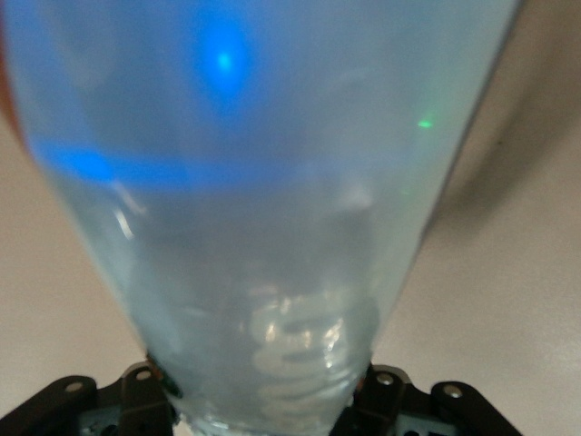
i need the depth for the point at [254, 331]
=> 15.7 centimetres.
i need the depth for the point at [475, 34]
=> 9.1 centimetres.
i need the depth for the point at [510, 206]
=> 12.7 centimetres.
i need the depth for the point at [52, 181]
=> 13.7 centimetres.
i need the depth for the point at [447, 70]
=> 9.8 centimetres.
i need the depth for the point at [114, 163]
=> 12.5 centimetres.
